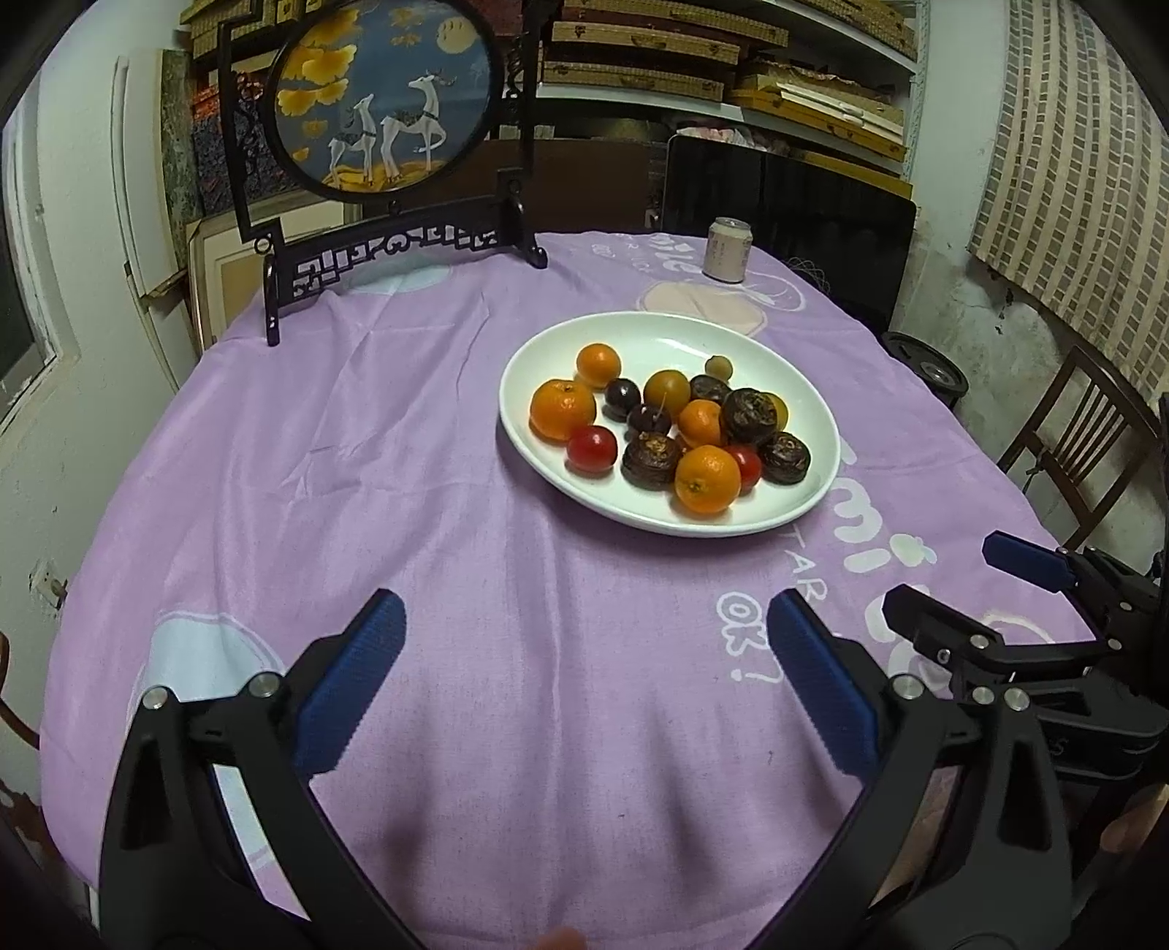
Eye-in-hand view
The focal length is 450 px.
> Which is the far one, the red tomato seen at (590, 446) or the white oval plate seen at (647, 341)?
the white oval plate
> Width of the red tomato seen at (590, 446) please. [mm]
approx. 32 mm
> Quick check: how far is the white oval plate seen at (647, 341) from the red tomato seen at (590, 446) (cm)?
approx. 17.5 cm
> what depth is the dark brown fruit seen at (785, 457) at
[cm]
approx. 28.8 cm
